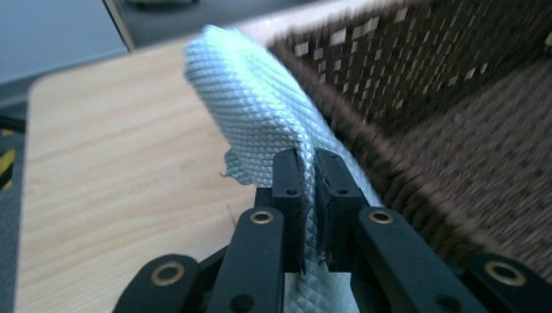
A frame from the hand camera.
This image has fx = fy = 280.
1. Which lies at a shorter distance from the camera: the spot at pixel <499, 176> or the pale textured cloth seen at <261, 111>?
a) the spot at pixel <499, 176>
b) the pale textured cloth seen at <261, 111>
b
2. Checking: how far is the spot at pixel <207, 227> from my camera right now?
a) 128.7 cm
b) 70.7 cm
c) 21.4 cm
d) 38.9 cm
c
3. How far does the spot at pixel <113, 197> lie from the point of view of this shot?
a) 11.7 cm
b) 23.1 cm
c) 32.4 cm
d) 16.5 cm
b
4. Report the depth value at the spot at pixel <296, 214>.
a) 4.4 cm
b) 7.7 cm
b
5. How far does the spot at pixel <89, 123> lie from the point of view of this shot?
a) 40.1 cm
b) 28.5 cm
b
